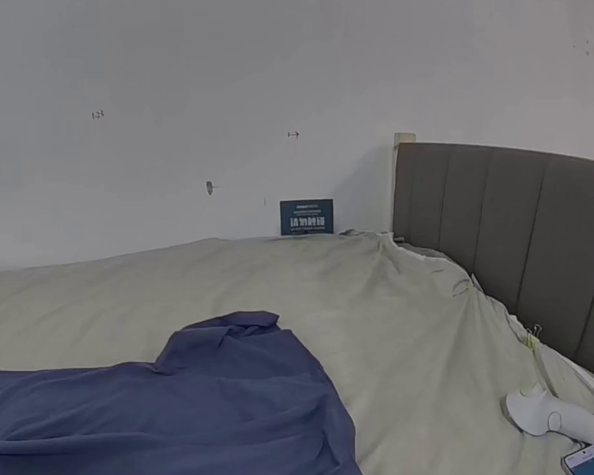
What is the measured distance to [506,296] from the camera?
58.8cm

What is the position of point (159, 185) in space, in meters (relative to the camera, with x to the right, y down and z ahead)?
(-0.425, -0.178, 1.104)

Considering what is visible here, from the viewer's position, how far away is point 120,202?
3.574 ft

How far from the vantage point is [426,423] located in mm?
347

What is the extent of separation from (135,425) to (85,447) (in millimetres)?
65

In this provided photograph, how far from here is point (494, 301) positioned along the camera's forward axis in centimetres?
57.3

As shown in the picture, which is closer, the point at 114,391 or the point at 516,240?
the point at 114,391

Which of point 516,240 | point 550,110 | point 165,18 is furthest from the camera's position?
point 550,110

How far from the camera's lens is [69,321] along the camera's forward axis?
590 mm

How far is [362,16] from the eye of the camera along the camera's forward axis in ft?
3.57

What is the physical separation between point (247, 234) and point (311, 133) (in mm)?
384

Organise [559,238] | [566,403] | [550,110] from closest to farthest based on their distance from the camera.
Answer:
1. [566,403]
2. [559,238]
3. [550,110]

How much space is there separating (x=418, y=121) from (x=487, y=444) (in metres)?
1.10

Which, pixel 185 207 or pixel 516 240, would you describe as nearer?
pixel 516 240

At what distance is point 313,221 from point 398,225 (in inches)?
11.25

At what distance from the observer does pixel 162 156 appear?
1087mm

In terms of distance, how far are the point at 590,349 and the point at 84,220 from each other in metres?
1.31

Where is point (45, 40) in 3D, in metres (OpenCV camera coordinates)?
(-0.775, -0.701, 0.916)

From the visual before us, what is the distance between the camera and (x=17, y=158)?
0.98 m

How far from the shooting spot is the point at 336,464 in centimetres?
29.8

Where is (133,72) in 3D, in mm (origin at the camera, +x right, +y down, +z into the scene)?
(-481, -536, 1009)

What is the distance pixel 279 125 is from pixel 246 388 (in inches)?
35.44

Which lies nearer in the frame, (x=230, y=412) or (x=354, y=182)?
(x=230, y=412)
